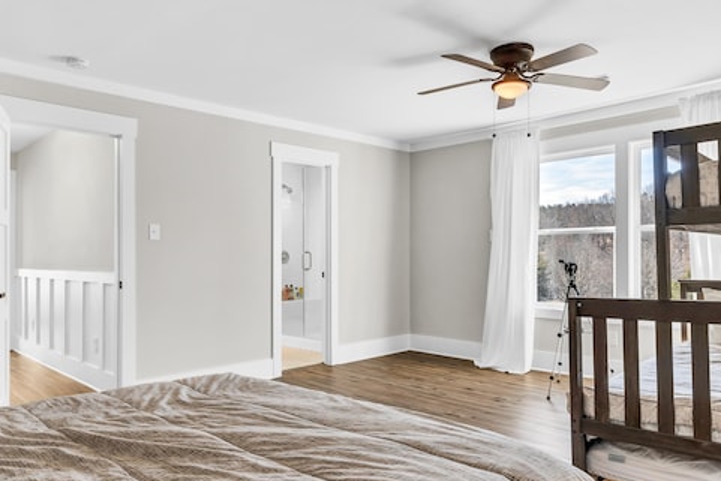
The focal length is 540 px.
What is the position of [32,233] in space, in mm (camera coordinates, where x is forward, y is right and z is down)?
(6341, -3723, -78)

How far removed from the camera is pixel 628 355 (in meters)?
2.25

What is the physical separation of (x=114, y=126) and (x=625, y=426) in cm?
385

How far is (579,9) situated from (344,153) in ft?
10.3

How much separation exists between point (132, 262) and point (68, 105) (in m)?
1.18

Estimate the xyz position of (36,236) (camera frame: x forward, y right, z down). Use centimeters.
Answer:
(622, -361, -4)

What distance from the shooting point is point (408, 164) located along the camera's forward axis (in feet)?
20.9

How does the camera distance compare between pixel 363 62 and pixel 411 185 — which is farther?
pixel 411 185

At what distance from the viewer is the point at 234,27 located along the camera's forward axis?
312cm

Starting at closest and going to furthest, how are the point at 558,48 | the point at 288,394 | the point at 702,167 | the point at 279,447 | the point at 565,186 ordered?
the point at 279,447
the point at 288,394
the point at 702,167
the point at 558,48
the point at 565,186

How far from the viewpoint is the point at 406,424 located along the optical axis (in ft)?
4.79

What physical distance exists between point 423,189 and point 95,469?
5.33 meters

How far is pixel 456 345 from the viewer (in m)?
5.85

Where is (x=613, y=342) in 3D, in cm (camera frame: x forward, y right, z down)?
(460, 221, 89)

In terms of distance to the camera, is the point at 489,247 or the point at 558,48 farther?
the point at 489,247

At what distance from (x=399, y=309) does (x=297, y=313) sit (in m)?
1.45

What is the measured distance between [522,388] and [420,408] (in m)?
1.09

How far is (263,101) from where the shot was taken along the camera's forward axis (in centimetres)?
456

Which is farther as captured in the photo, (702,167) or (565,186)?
(565,186)

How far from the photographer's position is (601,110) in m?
4.72

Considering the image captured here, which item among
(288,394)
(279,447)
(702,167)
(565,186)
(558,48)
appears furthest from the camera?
(565,186)

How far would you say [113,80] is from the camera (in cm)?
405

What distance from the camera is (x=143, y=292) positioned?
166 inches
